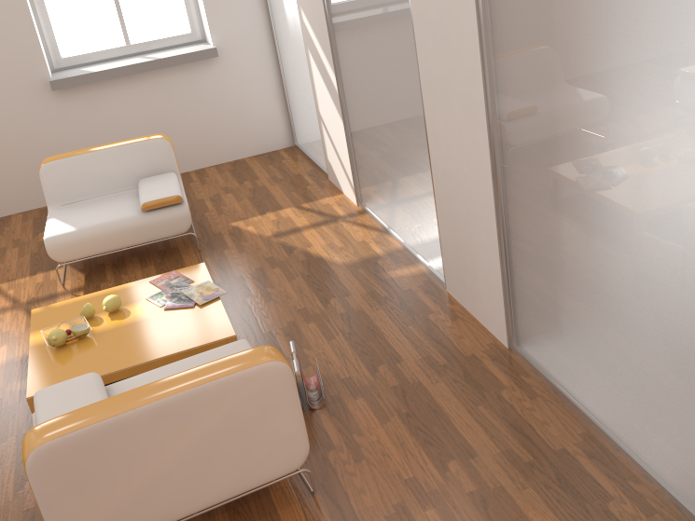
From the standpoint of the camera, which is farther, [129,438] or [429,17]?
[429,17]

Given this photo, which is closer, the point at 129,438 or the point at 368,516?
the point at 129,438

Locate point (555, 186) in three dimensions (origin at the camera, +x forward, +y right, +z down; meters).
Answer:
(3.05, 0.78, -0.28)

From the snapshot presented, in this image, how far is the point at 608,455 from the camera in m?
3.12

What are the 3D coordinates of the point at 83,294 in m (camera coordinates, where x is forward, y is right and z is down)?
(5.26, -1.64, 0.21)

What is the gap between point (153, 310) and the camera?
179 inches

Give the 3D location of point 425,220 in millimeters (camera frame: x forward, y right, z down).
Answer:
(4591, 437, -224)

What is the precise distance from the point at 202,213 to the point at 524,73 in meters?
3.66

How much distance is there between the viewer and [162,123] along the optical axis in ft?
23.1

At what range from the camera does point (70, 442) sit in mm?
2698

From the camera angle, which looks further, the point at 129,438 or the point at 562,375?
the point at 562,375

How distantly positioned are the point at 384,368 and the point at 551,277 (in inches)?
39.6

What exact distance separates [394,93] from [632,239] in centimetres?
215

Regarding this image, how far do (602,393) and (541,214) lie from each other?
0.73 meters

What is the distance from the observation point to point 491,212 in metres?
3.64

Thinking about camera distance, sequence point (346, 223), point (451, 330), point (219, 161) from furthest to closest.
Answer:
point (219, 161), point (346, 223), point (451, 330)

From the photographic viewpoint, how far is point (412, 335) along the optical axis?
4.16 metres

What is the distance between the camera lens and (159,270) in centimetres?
541

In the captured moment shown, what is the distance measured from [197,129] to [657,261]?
524cm

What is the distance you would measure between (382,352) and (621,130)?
1871 mm

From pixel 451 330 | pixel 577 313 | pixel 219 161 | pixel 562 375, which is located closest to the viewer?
pixel 577 313

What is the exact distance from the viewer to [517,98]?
3.15 meters

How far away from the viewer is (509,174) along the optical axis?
11.2 feet
